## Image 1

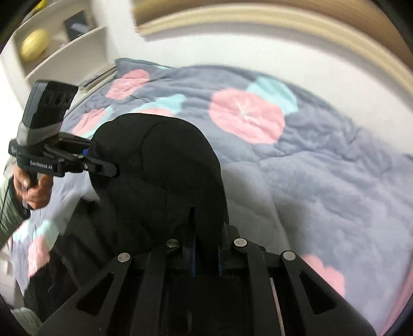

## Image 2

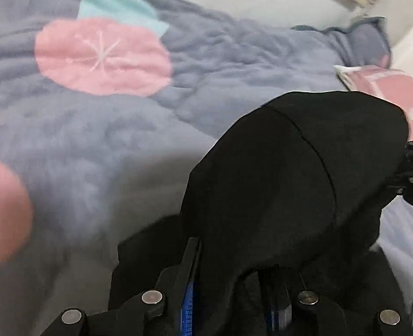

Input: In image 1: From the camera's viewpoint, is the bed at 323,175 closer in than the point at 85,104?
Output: Yes.
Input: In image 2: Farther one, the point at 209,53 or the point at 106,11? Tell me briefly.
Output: My answer is the point at 209,53.
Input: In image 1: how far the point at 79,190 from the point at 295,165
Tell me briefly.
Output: I get 50.8 centimeters.
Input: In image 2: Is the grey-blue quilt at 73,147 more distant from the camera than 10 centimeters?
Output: Yes.
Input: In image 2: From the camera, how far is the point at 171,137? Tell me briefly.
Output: Looks like 33.3 centimeters.
